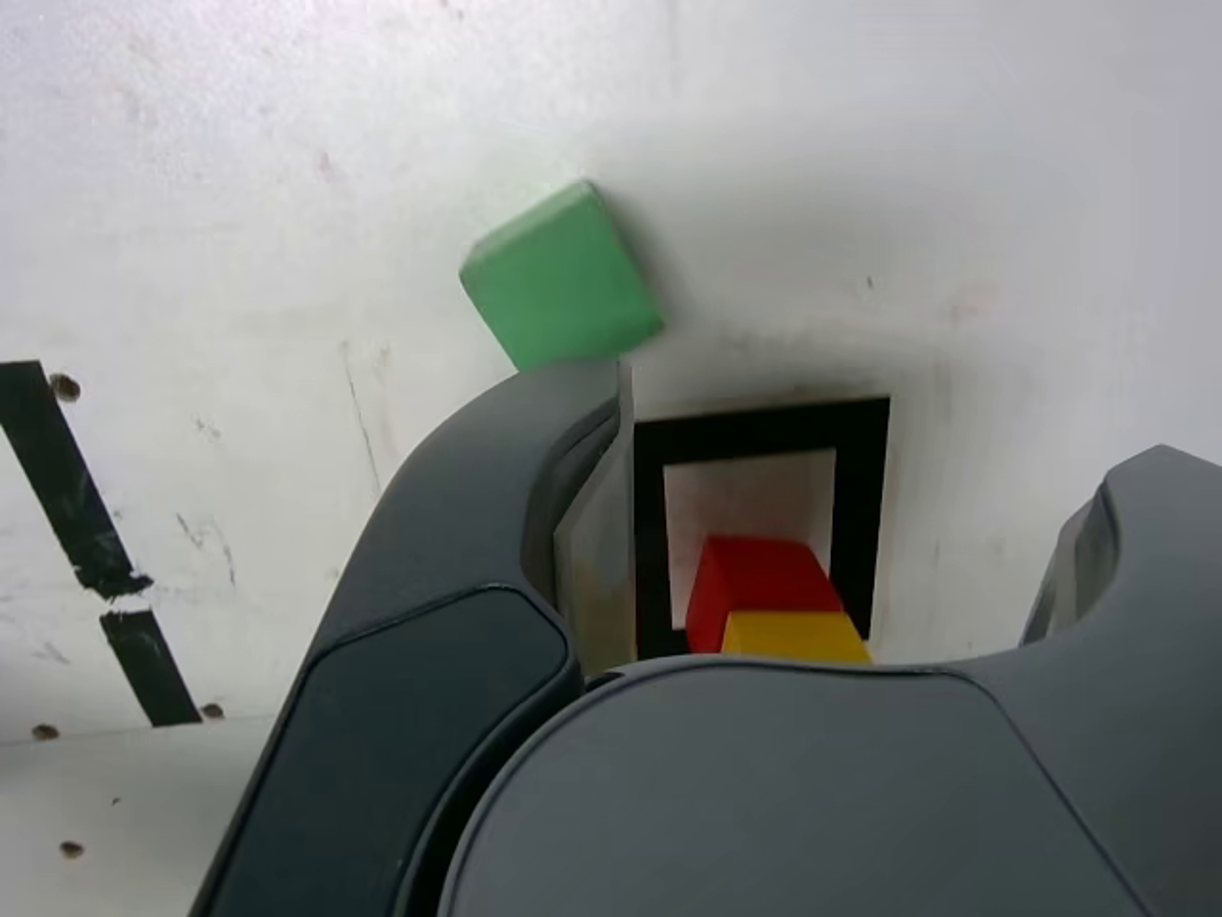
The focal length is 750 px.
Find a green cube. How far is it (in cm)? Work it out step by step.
Position in the image: (554, 281)
Edge pixels: (490, 330), (626, 252)
Size in the image = sqrt((626 - 490)^2 + (330 - 252)^2) = 157 px
Physical size: about 4.0 cm
Depth = focal length * physical size / size in the image = 750 * 4.0 / 157 = 19.1 cm
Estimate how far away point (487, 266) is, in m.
0.19
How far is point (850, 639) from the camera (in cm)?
22.5
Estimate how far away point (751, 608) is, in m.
0.23
